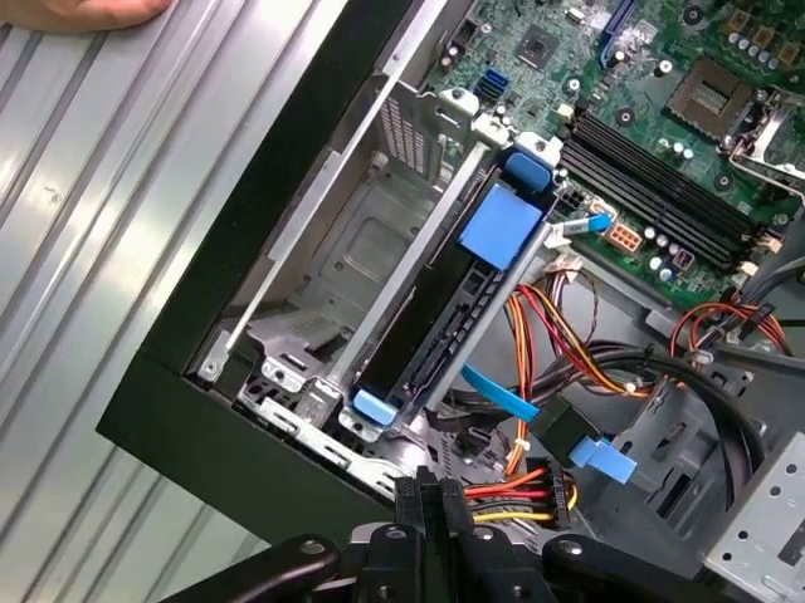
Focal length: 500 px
(1) How wide is the processor chip at (711, 97), for grasping purposes?
Solution: 1.7 in.
